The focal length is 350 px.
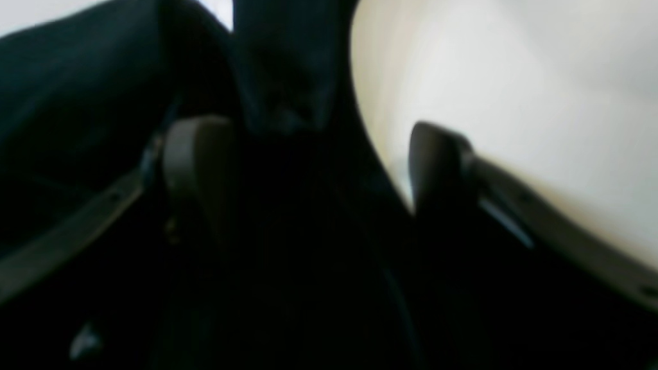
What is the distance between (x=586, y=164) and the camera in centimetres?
11.5

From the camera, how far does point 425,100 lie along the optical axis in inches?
5.06

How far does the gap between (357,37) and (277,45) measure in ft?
0.11

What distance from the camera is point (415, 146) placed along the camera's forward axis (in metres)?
0.10

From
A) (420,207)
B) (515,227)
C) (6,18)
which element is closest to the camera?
(515,227)

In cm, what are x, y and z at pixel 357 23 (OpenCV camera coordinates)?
(1.1, -6.2, 13.3)

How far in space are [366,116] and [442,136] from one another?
3.7 cm

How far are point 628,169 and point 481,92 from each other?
51mm

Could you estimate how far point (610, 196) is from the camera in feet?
0.37

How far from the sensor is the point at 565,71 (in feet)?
0.41

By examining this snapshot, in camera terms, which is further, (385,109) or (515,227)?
(385,109)

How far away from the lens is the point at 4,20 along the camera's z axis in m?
0.17

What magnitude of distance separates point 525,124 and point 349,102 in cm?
6.2

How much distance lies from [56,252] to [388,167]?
0.08m

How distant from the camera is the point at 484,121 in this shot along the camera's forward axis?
12.3 cm

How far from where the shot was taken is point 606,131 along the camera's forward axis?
11.7cm

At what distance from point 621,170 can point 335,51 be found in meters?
0.10

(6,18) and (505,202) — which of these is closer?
(505,202)

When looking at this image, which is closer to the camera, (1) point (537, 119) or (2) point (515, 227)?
(2) point (515, 227)

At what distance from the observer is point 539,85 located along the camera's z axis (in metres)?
0.12

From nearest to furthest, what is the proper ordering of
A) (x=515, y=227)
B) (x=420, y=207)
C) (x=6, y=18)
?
(x=515, y=227), (x=420, y=207), (x=6, y=18)

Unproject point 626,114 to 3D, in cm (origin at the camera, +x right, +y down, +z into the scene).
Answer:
(10.0, -2.4, 11.7)

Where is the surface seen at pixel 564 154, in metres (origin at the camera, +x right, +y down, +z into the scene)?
(0.078, -0.010, 0.117)
